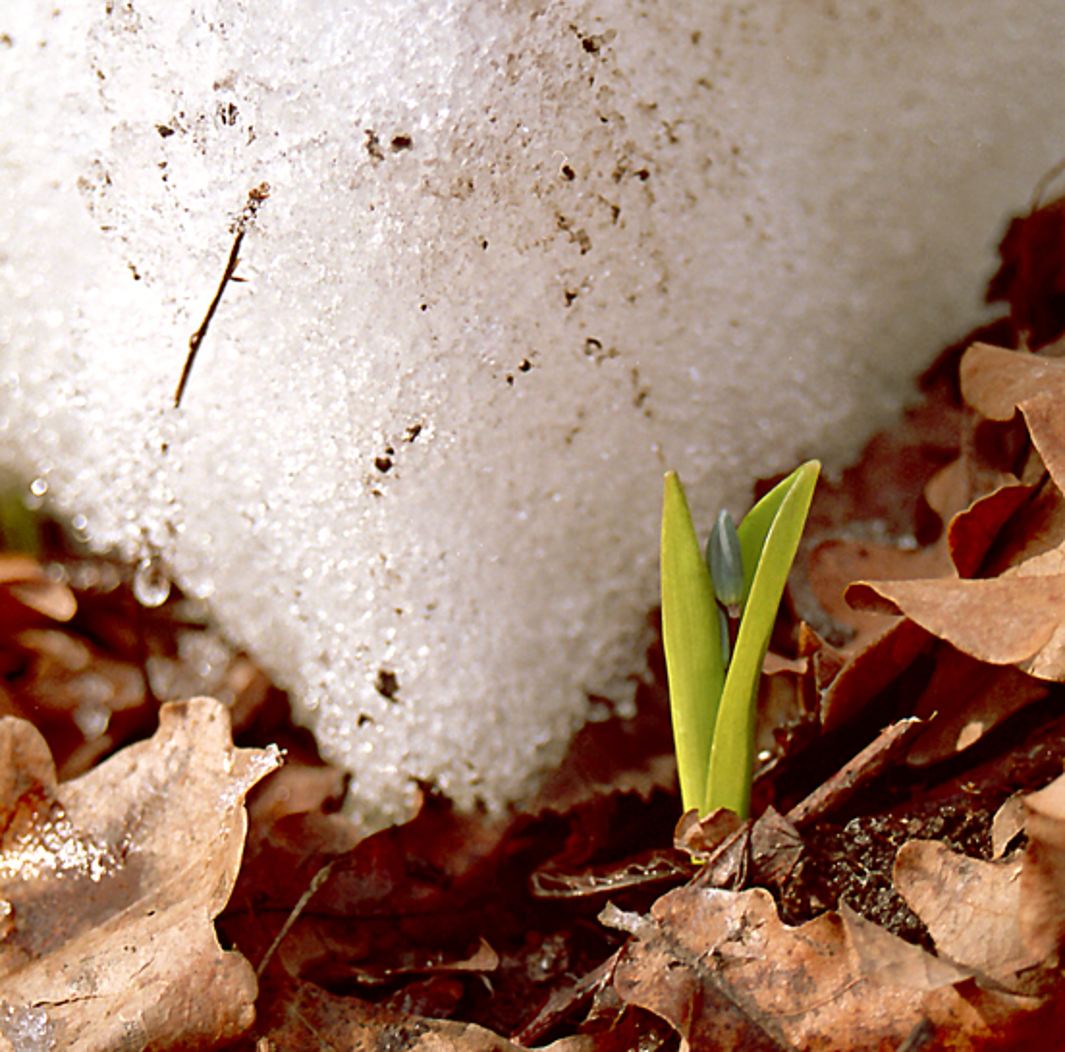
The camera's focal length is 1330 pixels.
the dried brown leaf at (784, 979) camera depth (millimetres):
200
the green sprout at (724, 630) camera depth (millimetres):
245
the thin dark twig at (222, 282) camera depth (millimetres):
273
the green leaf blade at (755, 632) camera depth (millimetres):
231
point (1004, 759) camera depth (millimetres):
232
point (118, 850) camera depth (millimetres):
243
